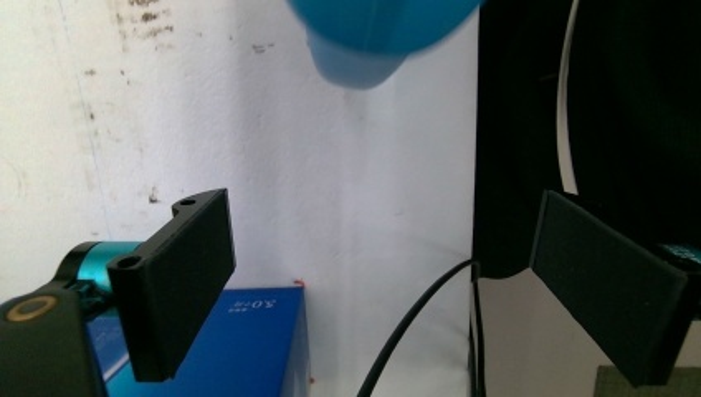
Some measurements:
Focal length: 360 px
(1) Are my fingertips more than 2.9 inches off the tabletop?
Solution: Yes
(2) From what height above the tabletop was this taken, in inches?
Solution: Around 11.1 inches
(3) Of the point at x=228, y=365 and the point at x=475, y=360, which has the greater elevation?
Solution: The point at x=228, y=365
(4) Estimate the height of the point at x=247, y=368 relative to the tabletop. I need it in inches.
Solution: Around 3.9 inches
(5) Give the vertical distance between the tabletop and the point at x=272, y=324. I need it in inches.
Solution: Around 2.2 inches
